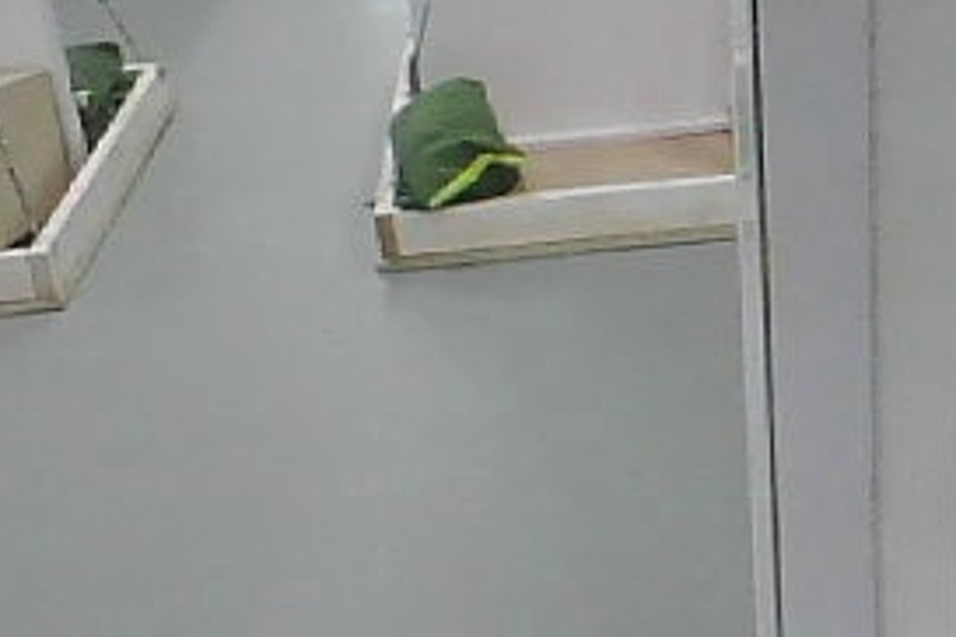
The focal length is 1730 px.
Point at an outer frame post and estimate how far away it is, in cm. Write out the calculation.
Pixel: (814, 278)
Endpoints: (757, 305), (873, 303)
Apparent size = √((873 − 757)² + (305 − 303)²) = 116 px
Physical size ≈ 3.6 cm
Depth = focal length × physical size / apparent size = 1730 × 3.6 / 116 = 53.7 cm
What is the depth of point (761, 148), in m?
0.48
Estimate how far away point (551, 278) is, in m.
2.67
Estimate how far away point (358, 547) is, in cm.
200.2
